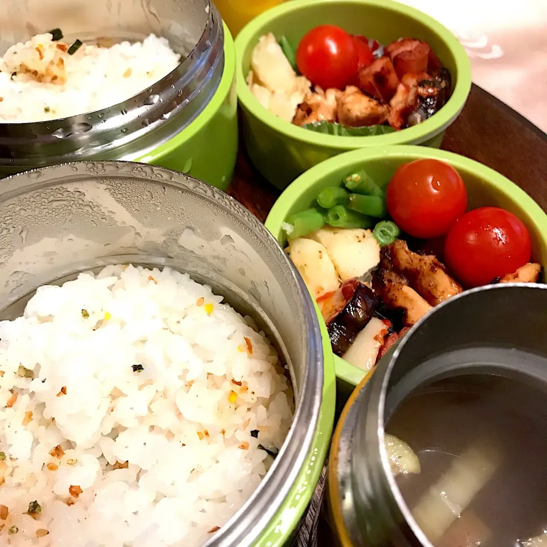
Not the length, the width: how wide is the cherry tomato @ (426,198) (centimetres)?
2.7 cm.

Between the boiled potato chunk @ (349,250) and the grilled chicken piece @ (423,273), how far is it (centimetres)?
2.6 cm.

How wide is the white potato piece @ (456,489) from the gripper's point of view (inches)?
0.4 in.

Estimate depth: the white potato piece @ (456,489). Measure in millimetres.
209 mm.

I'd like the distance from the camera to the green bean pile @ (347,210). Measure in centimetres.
28.8 cm.

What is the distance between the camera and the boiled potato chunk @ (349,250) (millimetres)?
278 mm.

